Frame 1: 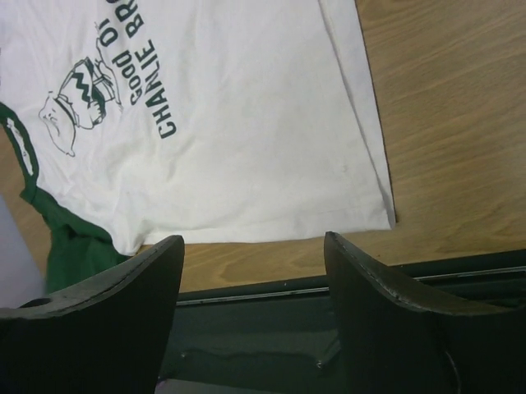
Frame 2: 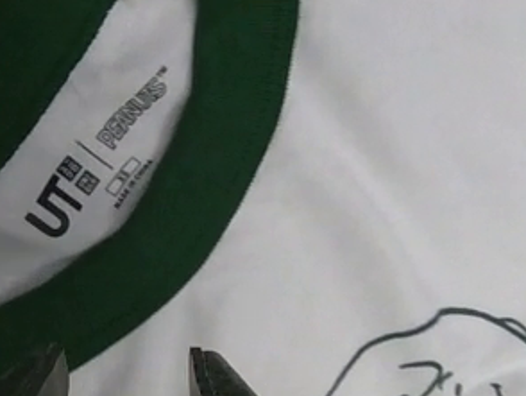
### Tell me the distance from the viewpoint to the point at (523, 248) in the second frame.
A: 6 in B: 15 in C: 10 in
C

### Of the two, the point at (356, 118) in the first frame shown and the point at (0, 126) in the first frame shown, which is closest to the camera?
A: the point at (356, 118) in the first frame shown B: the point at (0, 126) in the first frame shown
A

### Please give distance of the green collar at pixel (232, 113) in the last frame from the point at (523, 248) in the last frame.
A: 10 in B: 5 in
B

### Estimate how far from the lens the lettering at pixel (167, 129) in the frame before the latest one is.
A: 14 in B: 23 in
A

